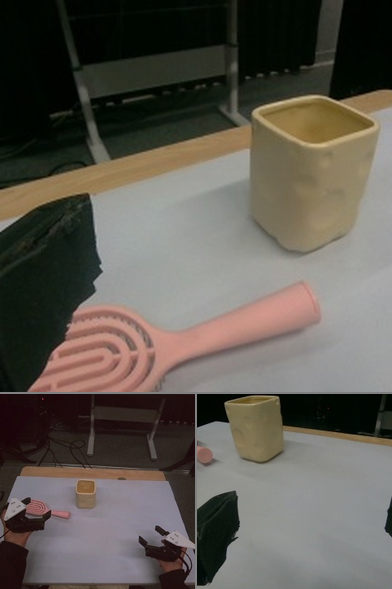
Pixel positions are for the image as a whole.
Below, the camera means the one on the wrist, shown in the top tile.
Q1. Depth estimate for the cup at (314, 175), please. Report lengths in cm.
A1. about 26.0 cm

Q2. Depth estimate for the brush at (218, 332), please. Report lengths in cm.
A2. about 22.5 cm

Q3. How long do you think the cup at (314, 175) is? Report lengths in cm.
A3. about 13.8 cm

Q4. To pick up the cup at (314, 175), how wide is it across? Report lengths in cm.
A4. about 9.8 cm

